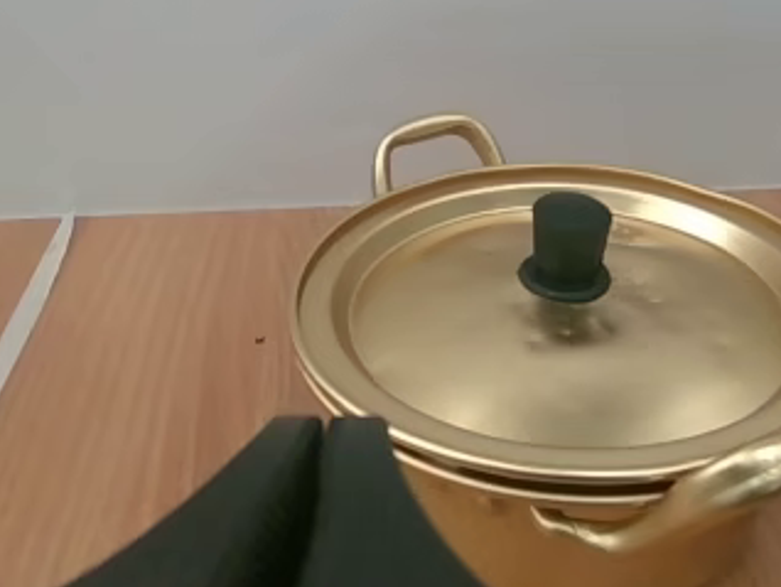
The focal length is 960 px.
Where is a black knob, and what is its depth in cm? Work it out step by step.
Pixel: (563, 271)
Opposite edges: (563, 300), (568, 192)
Span in the image = sqrt((568 - 563)**2 + (300 - 192)**2) = 108 px
Physical span ~ 3.2 cm
Distance from the camera = focal length * physical span / span in the image = 960 * 3.2 / 108 = 28.4 cm
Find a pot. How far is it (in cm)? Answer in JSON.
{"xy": [605, 359], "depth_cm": 26.1}
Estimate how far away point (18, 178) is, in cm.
48.7
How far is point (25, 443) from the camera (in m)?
0.348
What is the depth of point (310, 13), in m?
0.455
